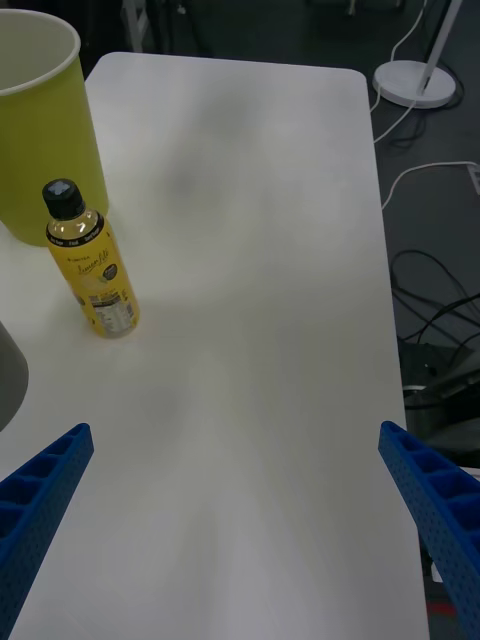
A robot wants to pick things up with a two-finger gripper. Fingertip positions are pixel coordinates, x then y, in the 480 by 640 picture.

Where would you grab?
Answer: [[39, 238], [110, 212]]

